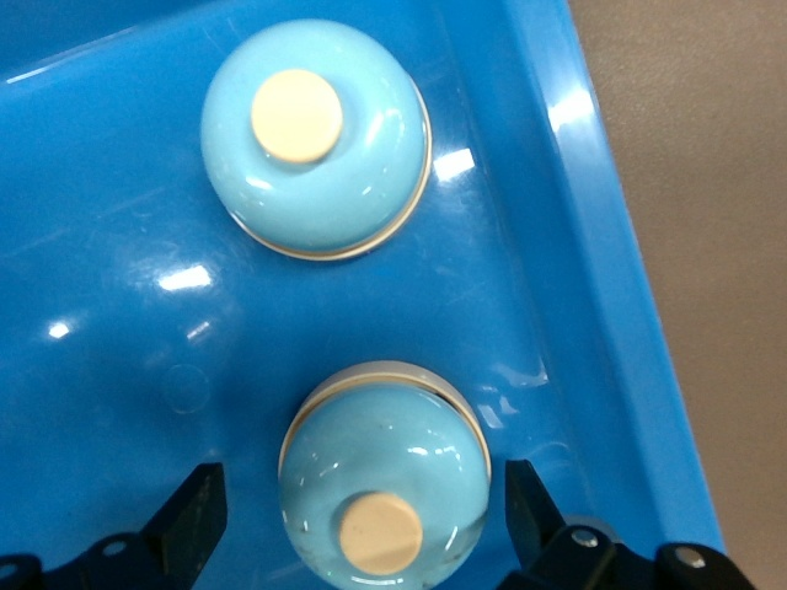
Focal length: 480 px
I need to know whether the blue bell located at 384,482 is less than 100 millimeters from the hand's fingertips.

Yes.

